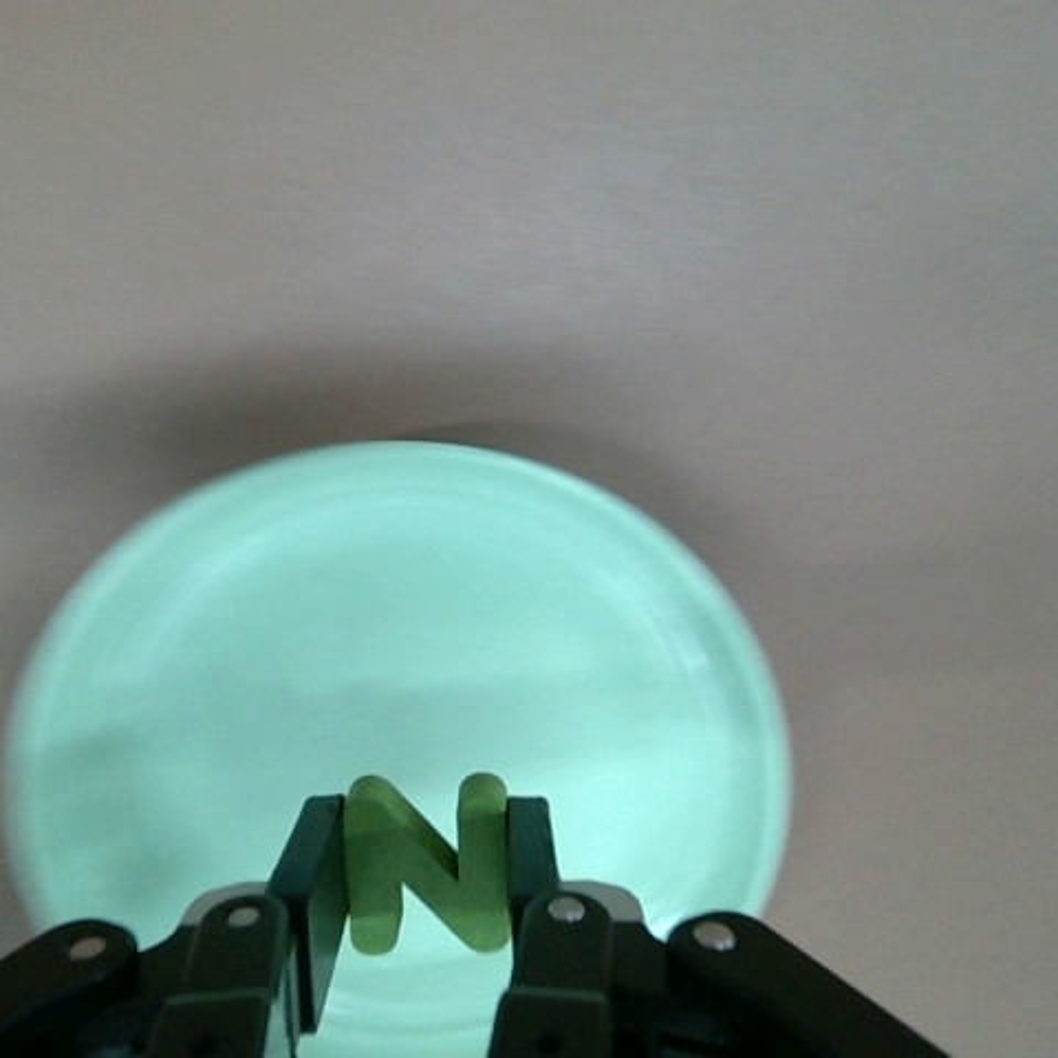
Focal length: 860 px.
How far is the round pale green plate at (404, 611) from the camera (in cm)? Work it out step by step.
Real size ≈ 18.7 cm
Edges: (18, 700), (771, 681)
Size in the image = √((771 − 18)² + (700 − 681)²) = 753 px
Depth = focal length × real size ÷ size in the image = 860 × 18.7 ÷ 753 = 21.4 cm
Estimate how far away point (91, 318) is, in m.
0.213
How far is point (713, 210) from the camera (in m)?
0.213
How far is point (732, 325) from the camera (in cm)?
22.0
